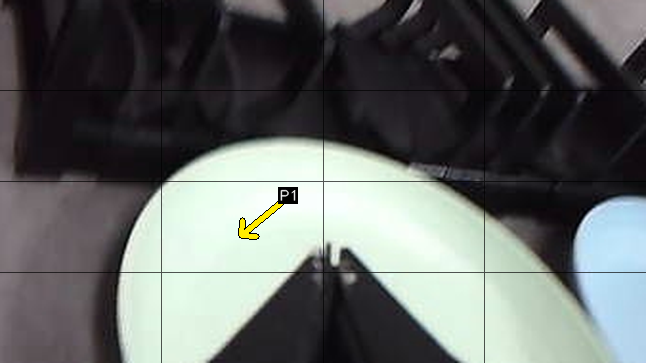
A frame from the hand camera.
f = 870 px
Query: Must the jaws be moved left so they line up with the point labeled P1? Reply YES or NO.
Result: YES
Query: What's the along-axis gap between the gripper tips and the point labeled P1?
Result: 19 centimeters
